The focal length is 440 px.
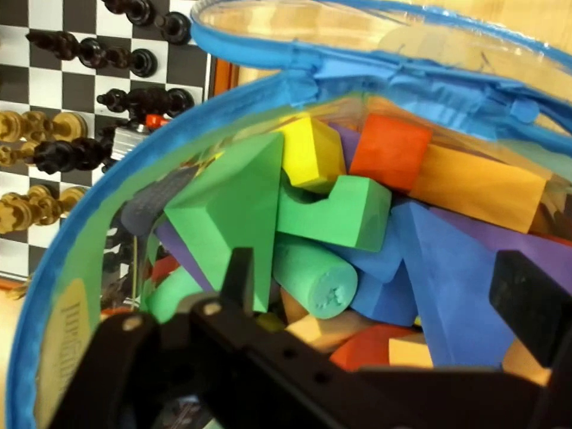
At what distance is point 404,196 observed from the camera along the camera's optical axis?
26.4 centimetres

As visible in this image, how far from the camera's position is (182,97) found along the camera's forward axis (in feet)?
1.41

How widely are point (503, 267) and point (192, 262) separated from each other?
0.17 metres

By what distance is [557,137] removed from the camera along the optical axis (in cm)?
14.6

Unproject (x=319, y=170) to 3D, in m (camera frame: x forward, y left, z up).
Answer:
(0.248, -0.019, 0.025)

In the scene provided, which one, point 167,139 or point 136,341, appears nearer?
point 136,341

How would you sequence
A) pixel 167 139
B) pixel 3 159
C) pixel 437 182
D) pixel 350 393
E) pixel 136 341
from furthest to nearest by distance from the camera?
pixel 3 159 → pixel 437 182 → pixel 167 139 → pixel 136 341 → pixel 350 393

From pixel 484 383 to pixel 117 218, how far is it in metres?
0.18

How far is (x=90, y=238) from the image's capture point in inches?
7.94

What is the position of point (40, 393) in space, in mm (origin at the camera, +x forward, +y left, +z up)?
(202, 112, -82)

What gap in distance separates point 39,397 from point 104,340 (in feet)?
0.45

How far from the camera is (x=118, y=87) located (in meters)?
0.45

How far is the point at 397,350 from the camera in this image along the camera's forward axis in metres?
0.27

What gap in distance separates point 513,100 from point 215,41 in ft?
0.41

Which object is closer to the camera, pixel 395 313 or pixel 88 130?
pixel 395 313

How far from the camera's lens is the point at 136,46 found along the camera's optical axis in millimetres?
441

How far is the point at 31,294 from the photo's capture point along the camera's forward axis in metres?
0.19

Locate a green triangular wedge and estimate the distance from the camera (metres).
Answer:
[229,208], 0.229 metres
